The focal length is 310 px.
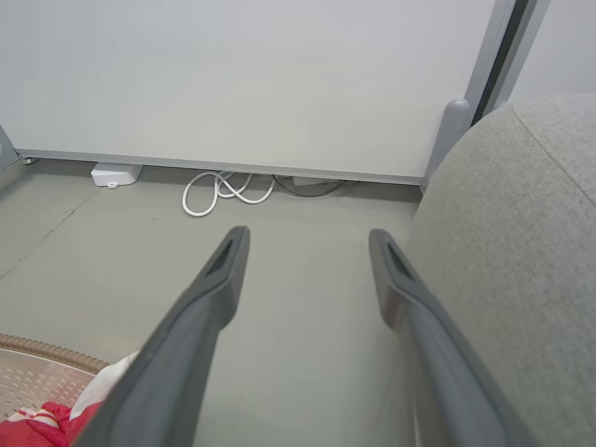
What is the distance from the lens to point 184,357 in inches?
2.58

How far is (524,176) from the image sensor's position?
0.185 meters

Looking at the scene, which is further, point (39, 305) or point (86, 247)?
point (86, 247)

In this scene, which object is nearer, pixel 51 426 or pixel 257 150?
pixel 51 426

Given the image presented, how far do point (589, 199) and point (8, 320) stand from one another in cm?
69.1

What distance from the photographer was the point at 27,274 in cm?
53.1

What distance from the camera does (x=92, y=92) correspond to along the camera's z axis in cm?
58.1

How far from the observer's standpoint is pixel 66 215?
2.109ft

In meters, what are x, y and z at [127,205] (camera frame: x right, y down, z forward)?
(-0.368, -0.039, 0.668)

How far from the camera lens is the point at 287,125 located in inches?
22.60

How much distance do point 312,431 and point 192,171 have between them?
2.040 ft

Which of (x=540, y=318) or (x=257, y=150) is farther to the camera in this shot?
(x=257, y=150)

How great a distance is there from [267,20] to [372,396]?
1.830 ft

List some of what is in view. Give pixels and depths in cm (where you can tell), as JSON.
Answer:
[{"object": "coiled white cable", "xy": [227, 189]}, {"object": "seat", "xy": [568, 248], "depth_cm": 13.8}]

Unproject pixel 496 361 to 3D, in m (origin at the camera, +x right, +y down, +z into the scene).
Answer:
(0.104, 0.072, 0.153)

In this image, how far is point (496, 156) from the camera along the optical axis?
21.7 cm

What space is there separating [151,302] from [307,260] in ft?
0.866

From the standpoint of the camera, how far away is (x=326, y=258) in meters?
0.556
